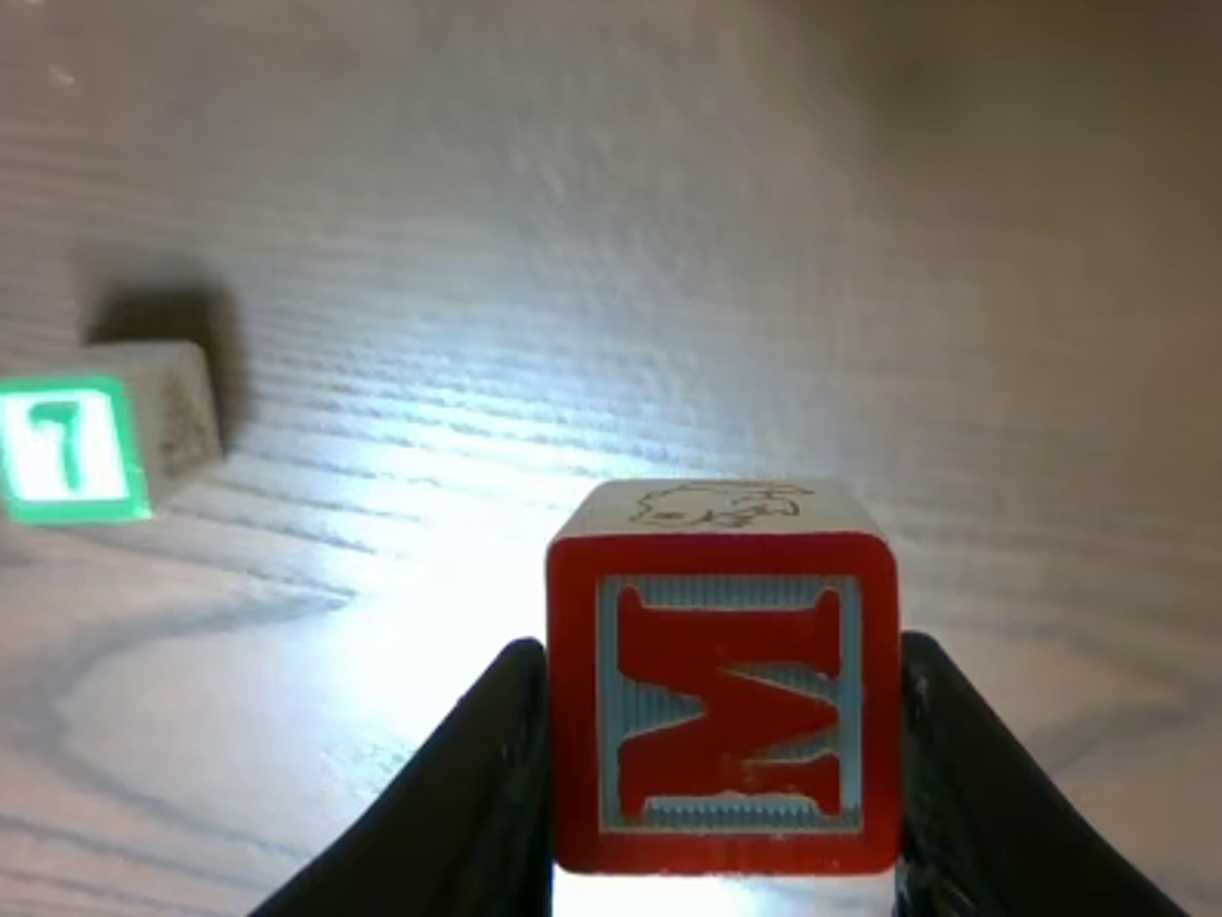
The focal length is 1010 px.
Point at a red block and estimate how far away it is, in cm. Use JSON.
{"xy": [726, 612], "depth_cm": 8.4}
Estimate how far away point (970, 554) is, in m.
0.23
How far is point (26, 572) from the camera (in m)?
0.24
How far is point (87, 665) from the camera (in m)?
0.24
